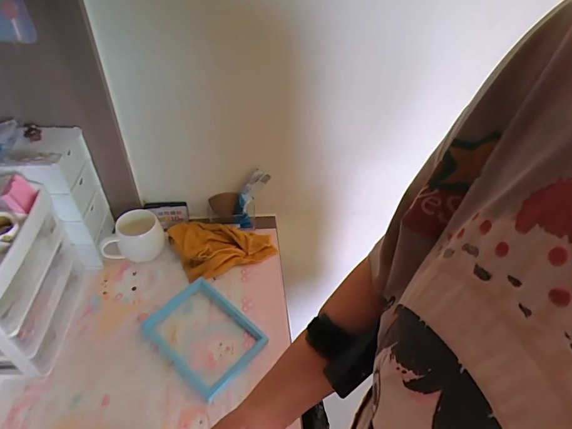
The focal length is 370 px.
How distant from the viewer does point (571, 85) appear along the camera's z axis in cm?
19.5

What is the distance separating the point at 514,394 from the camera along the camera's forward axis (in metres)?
0.18

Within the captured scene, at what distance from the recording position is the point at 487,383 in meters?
0.19

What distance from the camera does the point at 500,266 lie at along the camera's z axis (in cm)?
20.2

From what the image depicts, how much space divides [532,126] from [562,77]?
0.03 meters

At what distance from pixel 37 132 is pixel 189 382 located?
1.631 feet

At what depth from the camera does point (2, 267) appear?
489 mm

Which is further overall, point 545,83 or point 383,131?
point 383,131

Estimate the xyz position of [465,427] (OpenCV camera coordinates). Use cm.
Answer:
(9.4, 11.2, 19.2)

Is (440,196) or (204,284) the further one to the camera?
(204,284)

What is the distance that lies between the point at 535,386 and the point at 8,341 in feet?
1.98

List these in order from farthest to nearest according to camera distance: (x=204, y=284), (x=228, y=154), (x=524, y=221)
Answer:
(x=228, y=154)
(x=204, y=284)
(x=524, y=221)

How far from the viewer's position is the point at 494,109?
23.8 centimetres

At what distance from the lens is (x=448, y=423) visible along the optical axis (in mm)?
201

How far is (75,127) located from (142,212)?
0.644ft

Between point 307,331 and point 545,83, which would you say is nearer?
point 545,83

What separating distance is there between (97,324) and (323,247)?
1.941ft

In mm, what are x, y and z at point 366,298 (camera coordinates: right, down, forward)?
(92, 97, 421)

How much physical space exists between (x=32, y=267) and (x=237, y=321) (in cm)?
33.9

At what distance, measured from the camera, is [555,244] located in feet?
0.59

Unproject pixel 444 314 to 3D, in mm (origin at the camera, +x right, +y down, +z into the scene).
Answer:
(98, 62, 226)

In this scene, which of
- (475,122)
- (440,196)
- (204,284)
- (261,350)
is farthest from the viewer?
(204,284)

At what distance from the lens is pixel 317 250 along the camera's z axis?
3.368 ft
